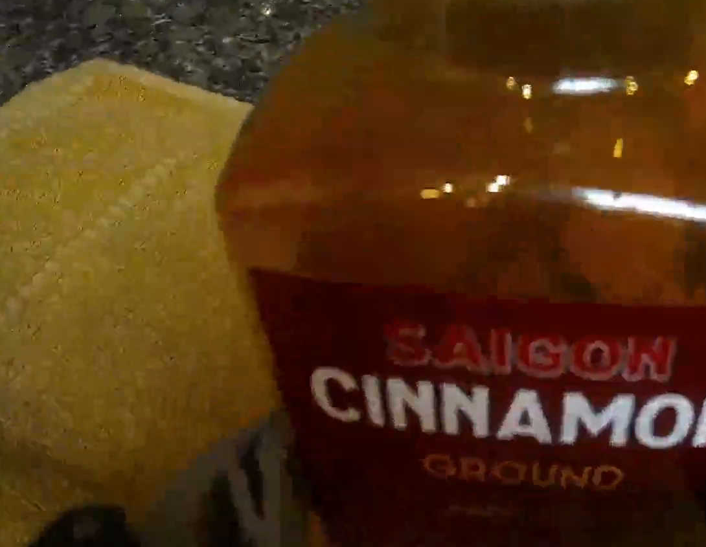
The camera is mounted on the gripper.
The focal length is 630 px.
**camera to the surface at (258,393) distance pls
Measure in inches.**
Roughly 7.6 in from the viewpoint.

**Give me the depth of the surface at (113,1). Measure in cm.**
Roughly 38.0 cm.

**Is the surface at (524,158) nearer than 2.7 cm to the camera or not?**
No

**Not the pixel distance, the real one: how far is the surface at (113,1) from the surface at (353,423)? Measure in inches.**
roughly 14.7 in

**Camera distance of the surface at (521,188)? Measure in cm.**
Depth: 5.9 cm.

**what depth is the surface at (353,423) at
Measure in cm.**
I'd estimate 8.6 cm.

